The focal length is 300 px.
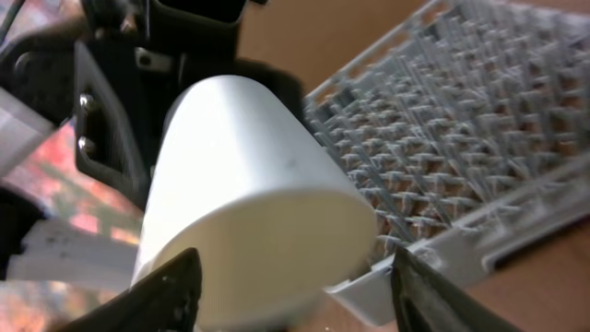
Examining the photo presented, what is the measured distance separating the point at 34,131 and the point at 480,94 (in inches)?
22.55

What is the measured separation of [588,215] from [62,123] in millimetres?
501

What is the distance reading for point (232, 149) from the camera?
3.45 inches

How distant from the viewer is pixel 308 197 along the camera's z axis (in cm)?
8.0

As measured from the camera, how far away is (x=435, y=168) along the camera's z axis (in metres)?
0.462

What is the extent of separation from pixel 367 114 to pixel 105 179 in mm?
583

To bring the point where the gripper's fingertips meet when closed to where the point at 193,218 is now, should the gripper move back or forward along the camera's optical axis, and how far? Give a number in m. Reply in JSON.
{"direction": "back", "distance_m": 0.018}

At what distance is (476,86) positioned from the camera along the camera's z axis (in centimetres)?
49.8

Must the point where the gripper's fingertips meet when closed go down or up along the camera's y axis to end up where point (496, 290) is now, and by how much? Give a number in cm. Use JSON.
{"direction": "down", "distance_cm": 10.3}

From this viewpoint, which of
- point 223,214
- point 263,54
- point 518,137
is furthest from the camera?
point 263,54

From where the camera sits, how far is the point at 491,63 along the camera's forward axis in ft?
1.637

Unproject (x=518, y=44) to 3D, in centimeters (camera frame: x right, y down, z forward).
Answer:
(36.6, -19.4, 47.9)

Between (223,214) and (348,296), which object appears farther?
(348,296)

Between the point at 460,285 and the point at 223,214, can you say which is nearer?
the point at 223,214

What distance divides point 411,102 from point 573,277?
37.3cm

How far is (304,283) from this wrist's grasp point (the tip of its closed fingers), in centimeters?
1.2

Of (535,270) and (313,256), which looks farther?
(535,270)

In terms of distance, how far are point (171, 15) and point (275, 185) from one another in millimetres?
123

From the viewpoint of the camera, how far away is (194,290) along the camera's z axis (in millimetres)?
88

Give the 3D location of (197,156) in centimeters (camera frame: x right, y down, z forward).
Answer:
(-2.8, -0.2, 9.0)

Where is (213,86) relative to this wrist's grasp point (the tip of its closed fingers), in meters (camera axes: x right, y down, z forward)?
(-0.032, -0.066, 0.026)

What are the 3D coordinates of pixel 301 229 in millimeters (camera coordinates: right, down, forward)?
(3, 19, 88)

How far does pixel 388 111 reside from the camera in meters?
0.608

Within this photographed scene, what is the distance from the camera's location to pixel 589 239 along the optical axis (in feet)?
0.988

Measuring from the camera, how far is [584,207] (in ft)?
0.949

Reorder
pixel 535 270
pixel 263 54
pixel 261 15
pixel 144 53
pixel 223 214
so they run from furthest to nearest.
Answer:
pixel 263 54, pixel 261 15, pixel 535 270, pixel 144 53, pixel 223 214

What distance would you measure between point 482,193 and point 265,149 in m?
0.397
